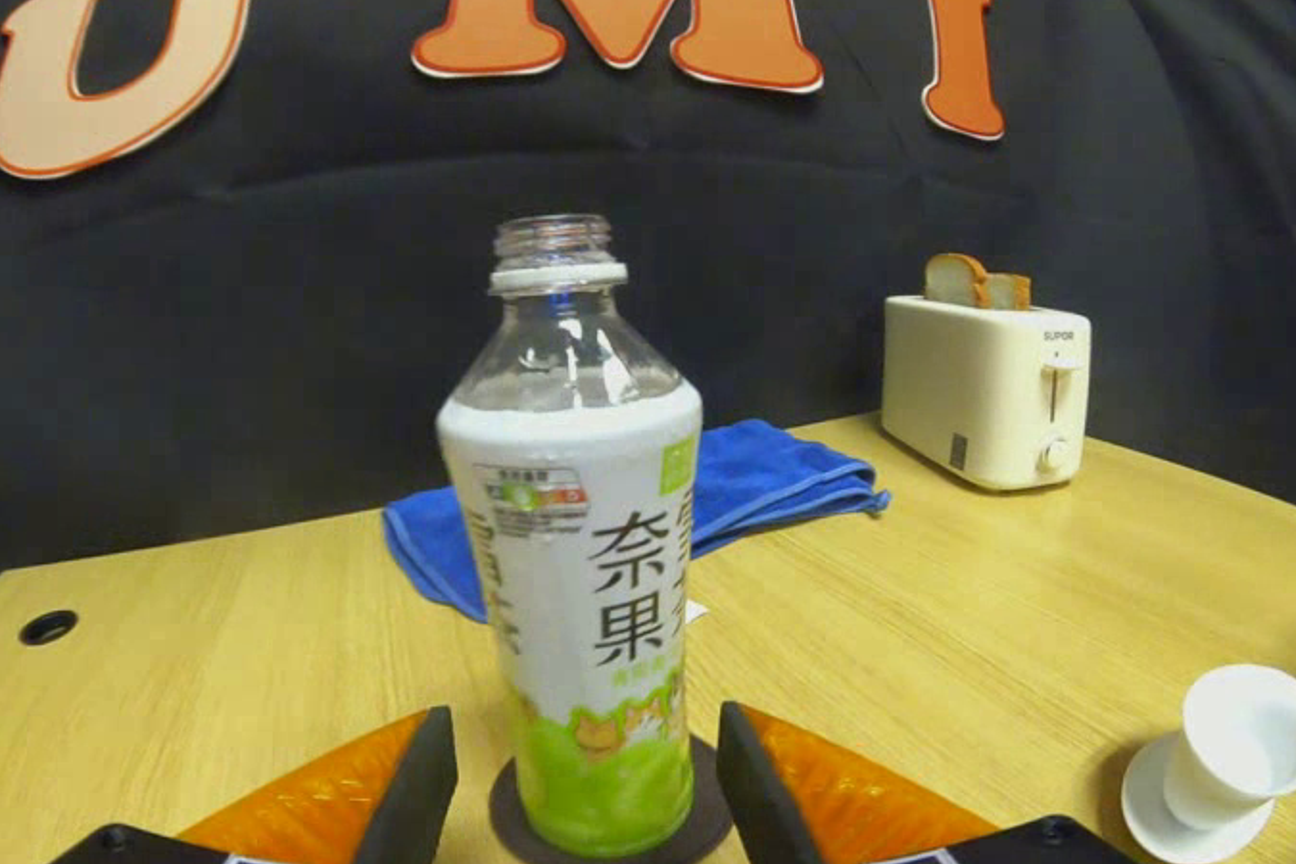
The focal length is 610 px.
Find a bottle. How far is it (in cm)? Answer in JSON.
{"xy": [567, 423], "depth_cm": 11.4}
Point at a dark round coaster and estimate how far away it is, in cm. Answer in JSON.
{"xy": [703, 832], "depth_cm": 17.7}
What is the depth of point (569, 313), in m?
0.12
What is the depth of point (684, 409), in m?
0.12
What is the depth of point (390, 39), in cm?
33.5
